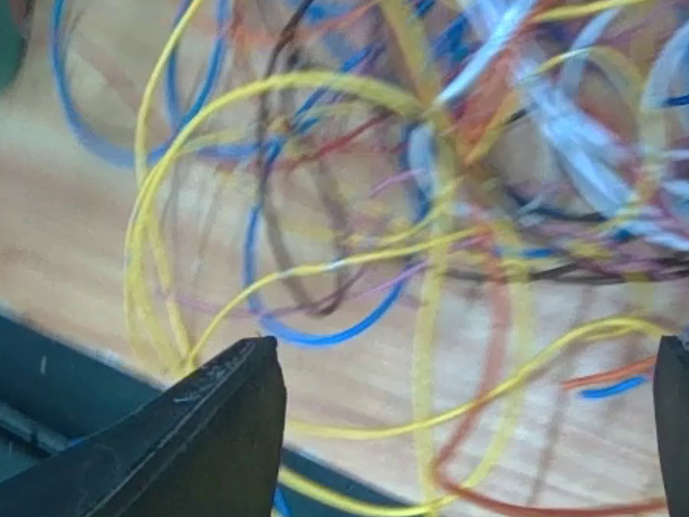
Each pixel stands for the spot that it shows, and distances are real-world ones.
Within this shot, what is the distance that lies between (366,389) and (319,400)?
1.5cm

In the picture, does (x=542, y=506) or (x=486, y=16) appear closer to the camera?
(x=486, y=16)

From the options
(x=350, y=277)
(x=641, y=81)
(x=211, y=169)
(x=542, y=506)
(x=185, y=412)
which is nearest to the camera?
(x=185, y=412)

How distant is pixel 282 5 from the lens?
0.29m

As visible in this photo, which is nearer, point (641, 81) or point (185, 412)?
point (185, 412)

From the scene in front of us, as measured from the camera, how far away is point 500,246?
0.25m

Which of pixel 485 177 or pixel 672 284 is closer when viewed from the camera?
pixel 672 284

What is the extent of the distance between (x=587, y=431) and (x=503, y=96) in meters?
0.09

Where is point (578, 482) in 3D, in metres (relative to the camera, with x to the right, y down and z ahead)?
(0.059, 0.056, 0.245)

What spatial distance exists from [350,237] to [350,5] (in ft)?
0.21

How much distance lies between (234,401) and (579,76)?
0.439 ft

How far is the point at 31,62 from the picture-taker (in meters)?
0.34

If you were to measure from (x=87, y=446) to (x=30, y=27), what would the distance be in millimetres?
263

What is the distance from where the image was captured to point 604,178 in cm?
21.0

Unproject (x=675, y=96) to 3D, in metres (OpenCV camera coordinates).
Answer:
(0.076, -0.037, 0.221)

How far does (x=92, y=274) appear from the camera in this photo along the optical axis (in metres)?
0.32

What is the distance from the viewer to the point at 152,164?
1.027 feet

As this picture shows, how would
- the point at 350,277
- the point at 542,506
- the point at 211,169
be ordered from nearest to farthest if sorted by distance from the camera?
the point at 542,506
the point at 350,277
the point at 211,169

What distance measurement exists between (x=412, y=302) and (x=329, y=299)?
0.03 m

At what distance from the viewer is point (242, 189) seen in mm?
296

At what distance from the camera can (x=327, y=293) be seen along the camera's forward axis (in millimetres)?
281

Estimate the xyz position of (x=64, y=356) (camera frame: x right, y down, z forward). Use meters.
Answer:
(-0.088, 0.031, 0.332)

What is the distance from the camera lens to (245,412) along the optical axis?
0.417 ft
